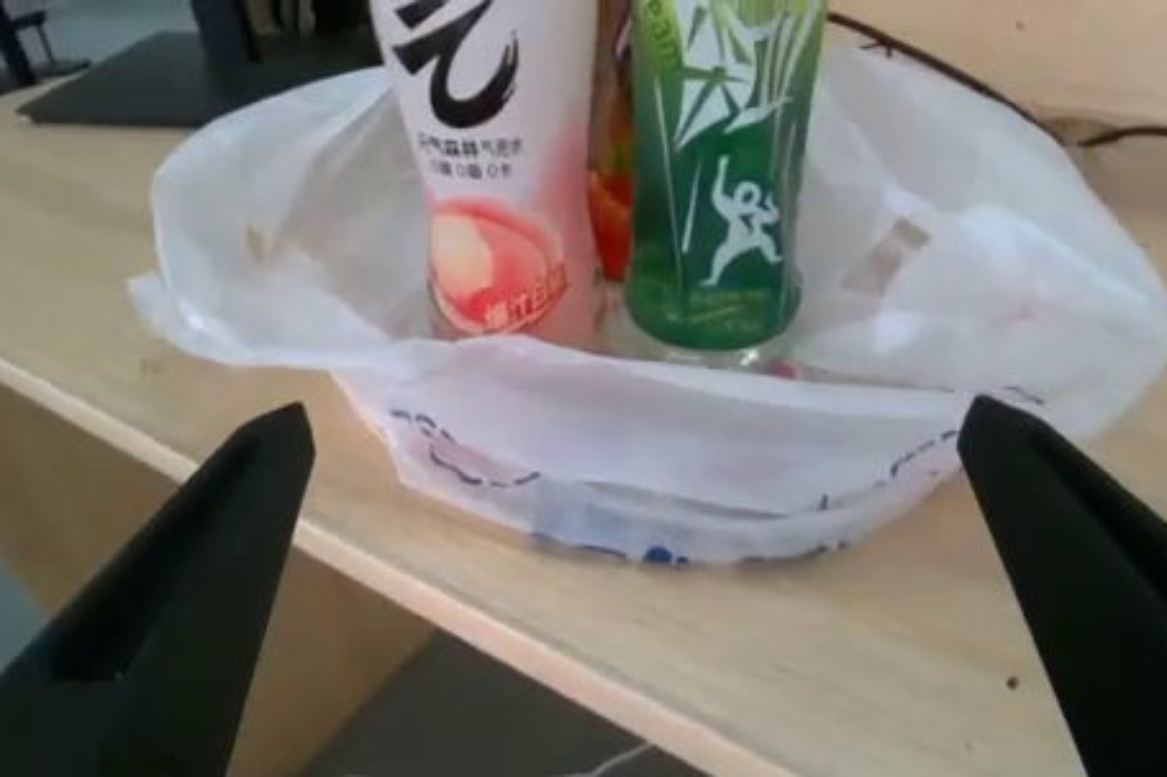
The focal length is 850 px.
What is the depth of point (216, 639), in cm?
8.9
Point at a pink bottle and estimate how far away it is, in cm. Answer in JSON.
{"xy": [488, 155], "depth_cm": 24.2}
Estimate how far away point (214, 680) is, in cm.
8.9
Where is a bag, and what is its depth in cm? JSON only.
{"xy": [996, 283], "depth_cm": 27.6}
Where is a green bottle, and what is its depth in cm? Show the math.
Location: (719, 178)
Endpoints: (632, 175), (801, 183)
Span in the image = √((801 − 632)² + (183 − 175)²) = 169 px
Actual span ≈ 5.7 cm
Depth = focal length × actual span ÷ span in the image = 850 × 5.7 ÷ 169 = 28.7 cm
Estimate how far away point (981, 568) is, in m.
0.249
